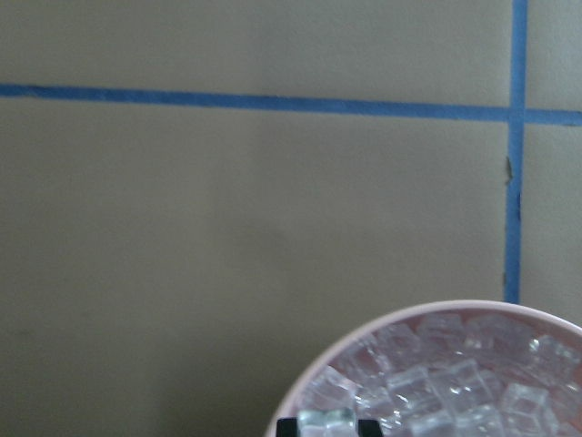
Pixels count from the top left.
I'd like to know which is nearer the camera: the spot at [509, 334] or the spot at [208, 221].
spot at [509, 334]
